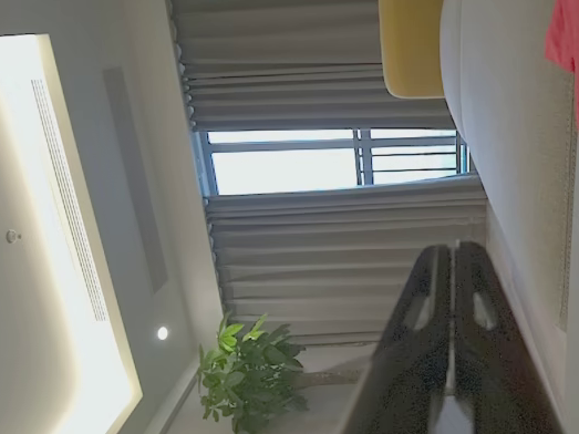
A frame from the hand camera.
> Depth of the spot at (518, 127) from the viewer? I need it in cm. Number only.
65.1
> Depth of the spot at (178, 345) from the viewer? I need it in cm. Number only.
428.4
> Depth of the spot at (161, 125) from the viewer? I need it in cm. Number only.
399.8
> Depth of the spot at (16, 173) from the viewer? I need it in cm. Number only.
275.7
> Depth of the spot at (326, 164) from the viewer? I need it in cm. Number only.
407.0
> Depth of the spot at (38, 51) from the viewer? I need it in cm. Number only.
289.6
